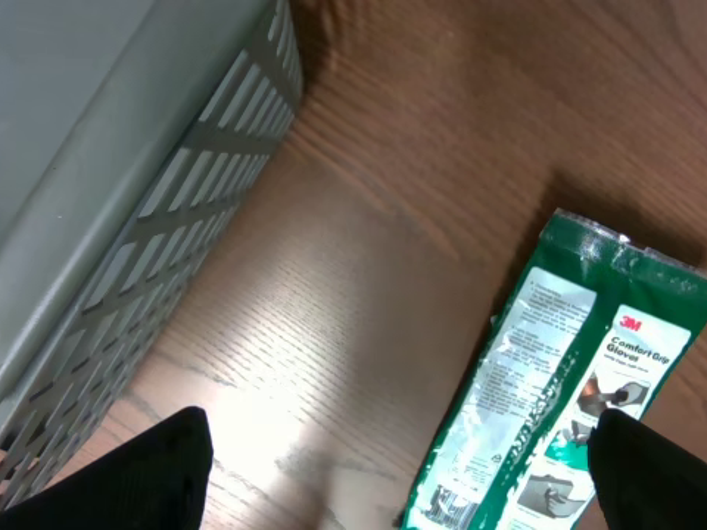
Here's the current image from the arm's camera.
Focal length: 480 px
Q1. Kindly provide the distance between the surface at [528, 149] and the surface at [150, 452]. In mm, please.
A1. 338mm.

Q2. What's the range from the camera to the surface at [695, 340]? In mm, please.
A2. 360mm.

Q3. Can you tell me whether the surface at [280, 228] or the surface at [150, 452] is closer to the camera?
A3. The surface at [150, 452].

